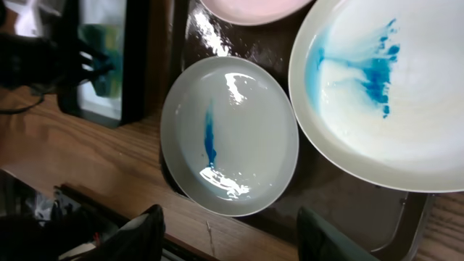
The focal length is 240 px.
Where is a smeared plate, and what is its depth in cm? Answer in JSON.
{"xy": [229, 133], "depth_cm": 28.5}
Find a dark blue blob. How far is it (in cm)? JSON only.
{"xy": [208, 118], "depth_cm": 29.9}
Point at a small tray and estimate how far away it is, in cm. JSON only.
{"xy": [379, 214], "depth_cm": 21.4}
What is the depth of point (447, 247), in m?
0.193
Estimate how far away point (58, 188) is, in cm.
50.0
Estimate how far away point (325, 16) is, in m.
0.212
